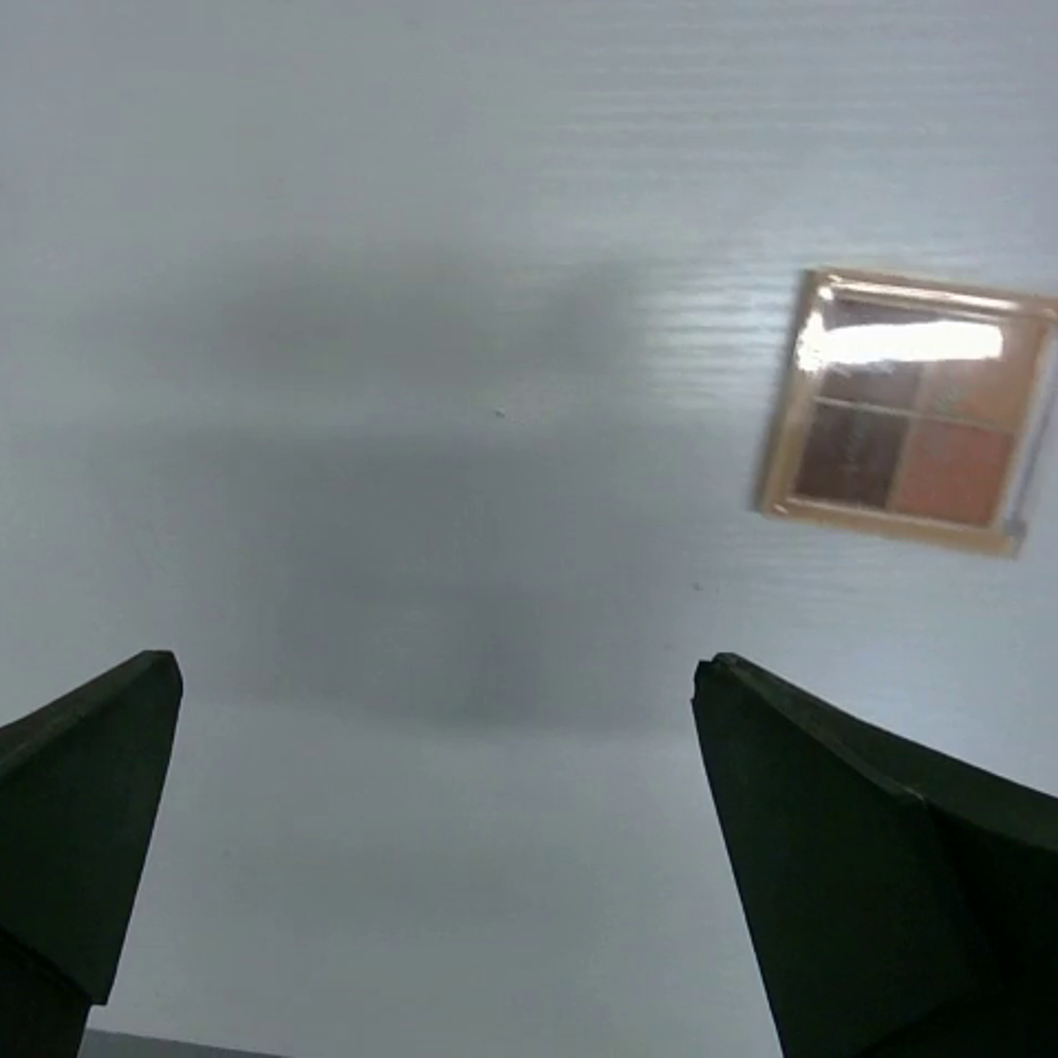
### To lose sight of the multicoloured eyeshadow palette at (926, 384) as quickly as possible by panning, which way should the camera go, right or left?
left

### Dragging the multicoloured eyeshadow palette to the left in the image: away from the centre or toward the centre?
toward the centre

